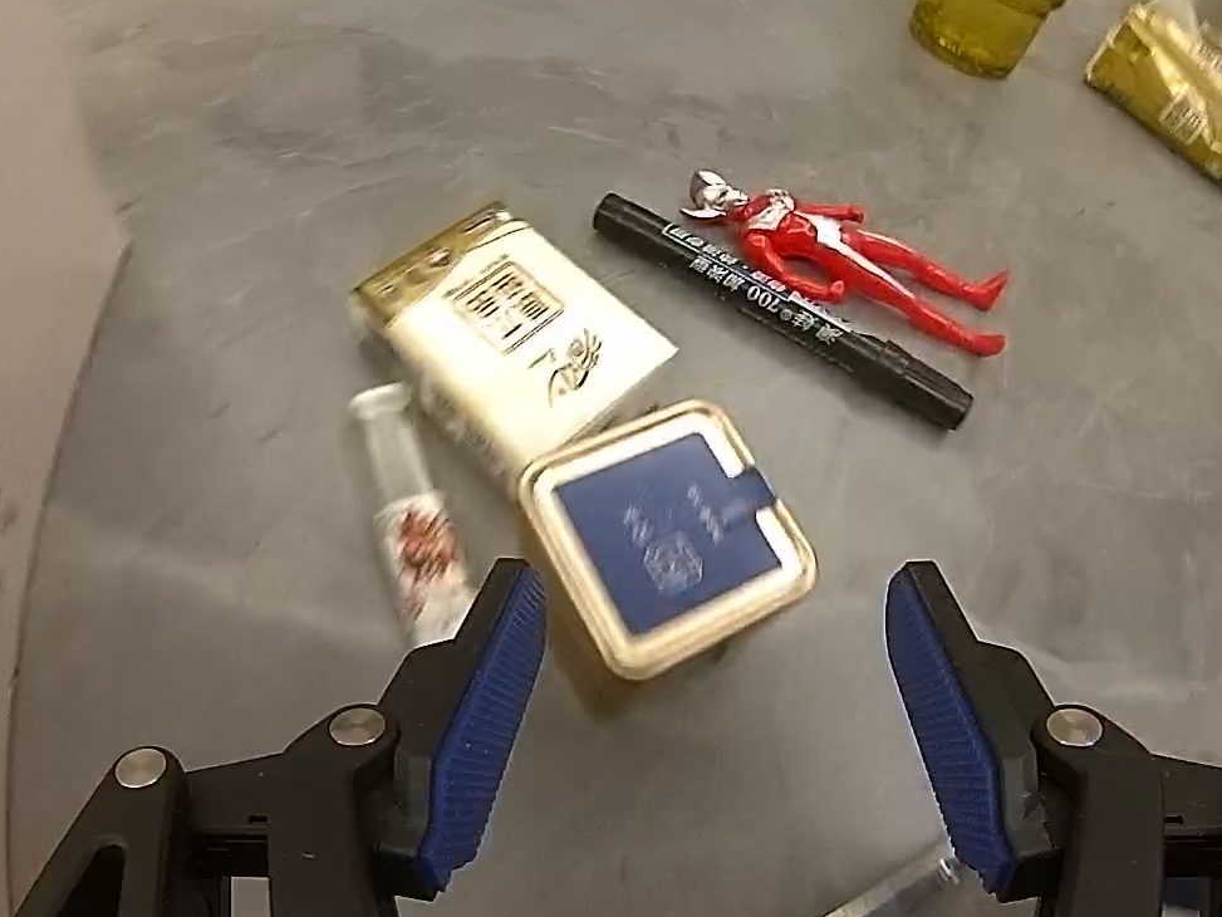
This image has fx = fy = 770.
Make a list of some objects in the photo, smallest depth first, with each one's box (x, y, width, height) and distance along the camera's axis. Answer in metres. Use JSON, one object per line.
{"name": "blue square tin", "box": [519, 402, 297, 279], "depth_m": 0.147}
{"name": "small glass vial", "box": [350, 383, 123, 263], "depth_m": 0.171}
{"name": "black marker pen", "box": [593, 192, 380, 239], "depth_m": 0.234}
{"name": "red toy figure", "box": [682, 171, 326, 186], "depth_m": 0.254}

